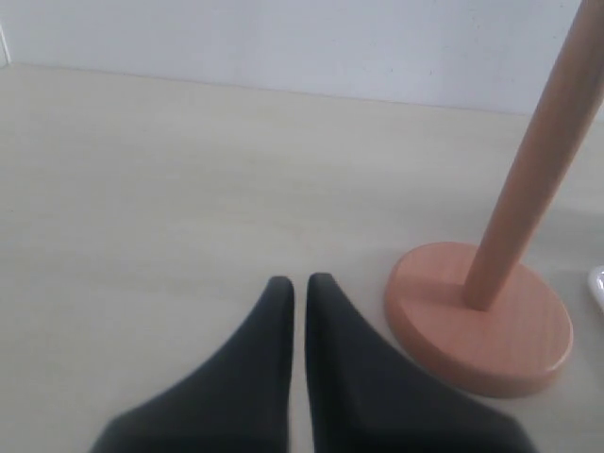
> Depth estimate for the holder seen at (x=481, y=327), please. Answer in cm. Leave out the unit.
31.5
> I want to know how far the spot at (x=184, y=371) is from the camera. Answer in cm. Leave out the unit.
29.6
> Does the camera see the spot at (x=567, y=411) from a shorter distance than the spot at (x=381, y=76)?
yes
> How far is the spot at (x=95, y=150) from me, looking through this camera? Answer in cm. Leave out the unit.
50.7
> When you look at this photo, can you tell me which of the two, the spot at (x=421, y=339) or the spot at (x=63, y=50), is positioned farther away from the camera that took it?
spot at (x=63, y=50)
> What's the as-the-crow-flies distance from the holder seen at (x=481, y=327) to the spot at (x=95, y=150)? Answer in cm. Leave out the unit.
41.9
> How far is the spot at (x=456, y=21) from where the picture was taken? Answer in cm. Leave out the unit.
59.9
